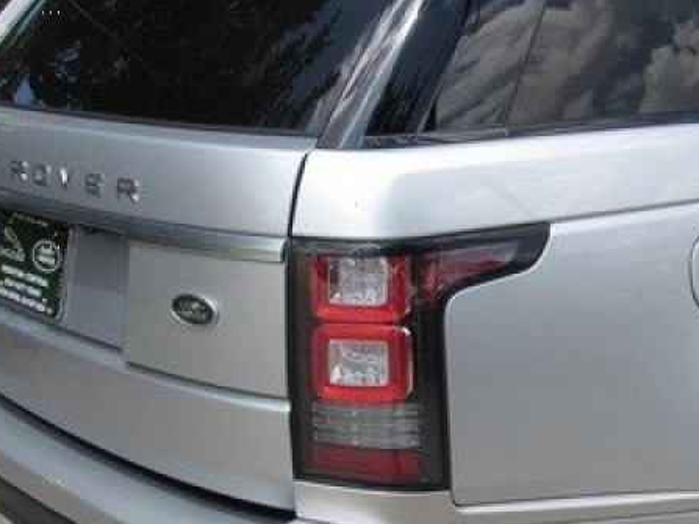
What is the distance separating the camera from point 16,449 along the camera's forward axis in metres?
2.77

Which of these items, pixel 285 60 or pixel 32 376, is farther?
pixel 32 376

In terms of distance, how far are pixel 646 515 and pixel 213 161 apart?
1.03 m

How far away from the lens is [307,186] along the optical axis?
6.73ft

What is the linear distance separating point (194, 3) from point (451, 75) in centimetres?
70

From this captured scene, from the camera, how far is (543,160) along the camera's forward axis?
2.14m

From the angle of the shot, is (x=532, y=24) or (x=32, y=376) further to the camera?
(x=32, y=376)

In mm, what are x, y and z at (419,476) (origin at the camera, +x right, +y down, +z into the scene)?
(120, 366, 2093)

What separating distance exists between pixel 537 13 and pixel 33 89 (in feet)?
4.02

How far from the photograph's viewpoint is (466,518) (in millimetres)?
2139

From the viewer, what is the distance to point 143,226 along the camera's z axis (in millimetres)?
2298

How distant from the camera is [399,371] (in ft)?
6.71

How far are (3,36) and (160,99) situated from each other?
2.87 ft

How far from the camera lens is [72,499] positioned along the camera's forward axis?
2543 mm

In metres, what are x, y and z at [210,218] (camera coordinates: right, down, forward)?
(-0.23, -0.07, 2.15)

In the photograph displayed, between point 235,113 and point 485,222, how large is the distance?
1.80ft

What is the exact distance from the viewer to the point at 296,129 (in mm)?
2185

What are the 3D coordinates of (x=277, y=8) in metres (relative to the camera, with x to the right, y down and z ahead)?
(-0.13, -0.49, 2.43)

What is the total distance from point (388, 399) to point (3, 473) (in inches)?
43.9

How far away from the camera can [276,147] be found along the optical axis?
83.8 inches

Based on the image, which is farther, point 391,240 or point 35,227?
point 35,227
